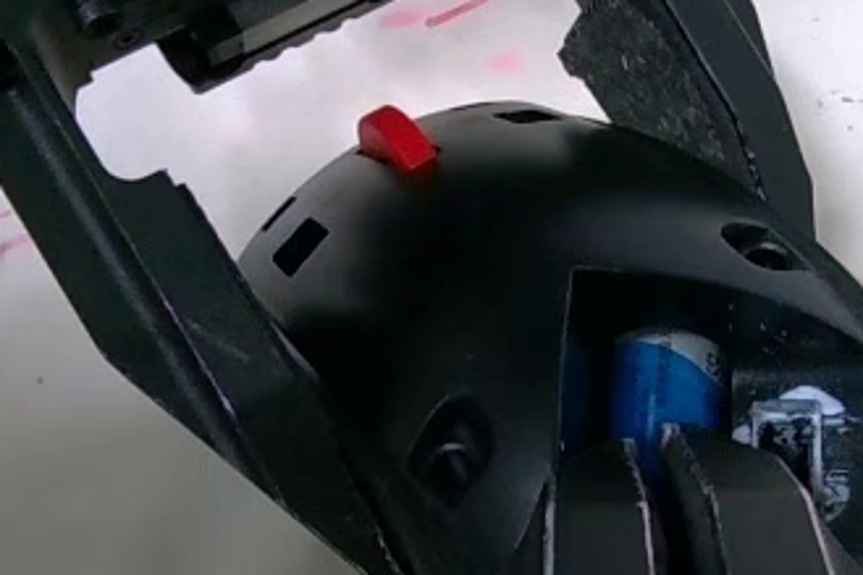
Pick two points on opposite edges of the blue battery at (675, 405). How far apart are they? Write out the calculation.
Real size ~ 1.1 cm
Edges: (612, 400), (720, 409)
Size in pixels = sqrt((720 - 612)**2 + (409 - 400)**2) = 108 px
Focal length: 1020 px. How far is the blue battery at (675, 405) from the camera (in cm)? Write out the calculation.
Distance = focal length * real size / size in pixels = 1020 * 1.1 / 108 = 10.4 cm
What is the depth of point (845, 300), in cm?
11.1
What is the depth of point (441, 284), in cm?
11.1
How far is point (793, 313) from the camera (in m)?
0.105
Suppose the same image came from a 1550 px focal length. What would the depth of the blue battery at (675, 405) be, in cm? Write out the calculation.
Distance = focal length * real size / size in pixels = 1550 * 1.1 / 108 = 15.8 cm
